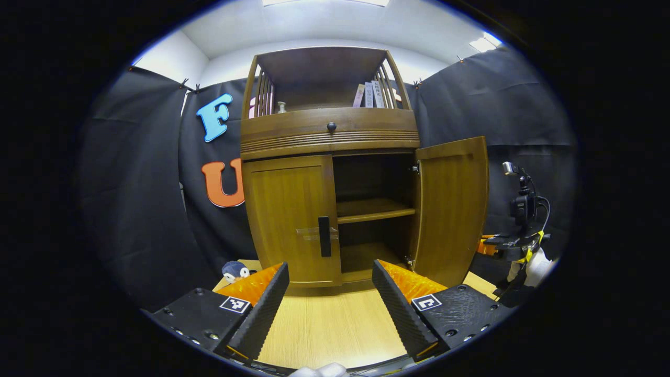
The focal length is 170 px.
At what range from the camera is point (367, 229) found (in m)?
0.811

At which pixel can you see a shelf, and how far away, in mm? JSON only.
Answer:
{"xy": [374, 209], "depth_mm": 542}

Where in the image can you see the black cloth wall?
[136, 183]

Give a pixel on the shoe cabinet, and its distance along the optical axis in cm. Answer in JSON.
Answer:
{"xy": [330, 167], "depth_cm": 43.7}

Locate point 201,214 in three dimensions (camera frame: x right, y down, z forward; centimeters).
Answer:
(-77.6, 15.7, 75.8)

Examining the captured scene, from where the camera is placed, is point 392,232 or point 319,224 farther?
point 392,232

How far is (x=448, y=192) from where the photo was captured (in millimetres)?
334

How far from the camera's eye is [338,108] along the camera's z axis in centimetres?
42.2

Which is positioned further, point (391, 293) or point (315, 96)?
point (315, 96)

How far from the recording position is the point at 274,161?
0.424 metres

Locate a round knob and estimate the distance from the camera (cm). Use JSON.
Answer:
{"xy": [331, 126], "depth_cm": 40.5}

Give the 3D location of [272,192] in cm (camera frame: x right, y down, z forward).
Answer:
(-16.3, 0.5, 43.7)

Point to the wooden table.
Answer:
(335, 330)

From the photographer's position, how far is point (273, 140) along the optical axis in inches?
16.38

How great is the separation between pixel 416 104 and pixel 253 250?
62.78 inches

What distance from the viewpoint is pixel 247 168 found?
419 mm

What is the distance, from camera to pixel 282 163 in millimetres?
427

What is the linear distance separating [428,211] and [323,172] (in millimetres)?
322

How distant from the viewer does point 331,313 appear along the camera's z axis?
41.0 cm

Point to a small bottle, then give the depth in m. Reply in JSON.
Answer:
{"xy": [281, 107], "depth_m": 0.681}

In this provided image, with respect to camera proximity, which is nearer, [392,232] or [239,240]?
[392,232]

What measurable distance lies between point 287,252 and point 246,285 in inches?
15.87

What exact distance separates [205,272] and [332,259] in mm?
849
